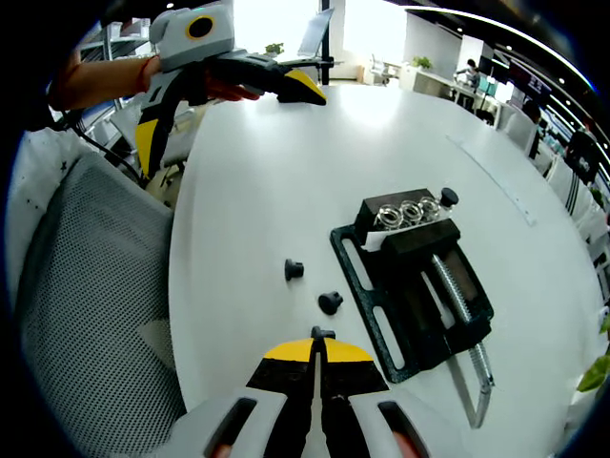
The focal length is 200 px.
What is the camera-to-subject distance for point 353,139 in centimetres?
31.2

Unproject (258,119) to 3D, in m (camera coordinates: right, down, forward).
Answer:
(-0.122, -0.272, 0.370)

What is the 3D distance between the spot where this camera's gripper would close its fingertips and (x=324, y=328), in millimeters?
27

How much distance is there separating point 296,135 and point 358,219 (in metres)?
0.23

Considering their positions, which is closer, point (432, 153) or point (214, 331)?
point (214, 331)

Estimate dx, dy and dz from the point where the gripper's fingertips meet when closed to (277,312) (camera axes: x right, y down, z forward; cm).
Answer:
(-3.4, -0.6, 3.3)

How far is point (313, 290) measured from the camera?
16.9cm

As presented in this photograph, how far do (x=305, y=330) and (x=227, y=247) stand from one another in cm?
11.2

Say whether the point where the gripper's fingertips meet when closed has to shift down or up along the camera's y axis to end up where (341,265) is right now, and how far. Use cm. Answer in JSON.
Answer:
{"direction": "up", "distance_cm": 4.3}

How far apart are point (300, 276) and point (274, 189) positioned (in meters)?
0.12

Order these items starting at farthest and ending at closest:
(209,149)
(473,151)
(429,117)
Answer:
(429,117) > (473,151) > (209,149)

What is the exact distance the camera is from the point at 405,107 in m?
0.47

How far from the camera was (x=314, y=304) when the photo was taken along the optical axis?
16.3cm

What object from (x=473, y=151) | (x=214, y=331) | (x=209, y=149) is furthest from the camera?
(x=473, y=151)

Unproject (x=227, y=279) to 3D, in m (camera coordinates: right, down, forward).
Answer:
(-0.081, 0.032, 0.174)

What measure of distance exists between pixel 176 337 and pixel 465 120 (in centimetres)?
98.7

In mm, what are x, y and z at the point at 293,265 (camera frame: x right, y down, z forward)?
(-18, 18, 169)

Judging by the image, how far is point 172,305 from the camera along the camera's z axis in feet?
0.51

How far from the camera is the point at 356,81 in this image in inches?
138.79

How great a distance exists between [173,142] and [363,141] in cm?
147.5

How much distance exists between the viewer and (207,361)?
13.2 cm

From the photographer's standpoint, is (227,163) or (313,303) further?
(227,163)

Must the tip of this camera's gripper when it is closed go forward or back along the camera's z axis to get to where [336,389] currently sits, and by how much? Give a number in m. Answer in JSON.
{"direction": "back", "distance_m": 0.064}

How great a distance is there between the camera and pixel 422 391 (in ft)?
0.38

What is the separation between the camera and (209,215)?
216 millimetres

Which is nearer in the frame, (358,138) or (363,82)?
(358,138)

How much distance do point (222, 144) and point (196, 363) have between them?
34.7 centimetres
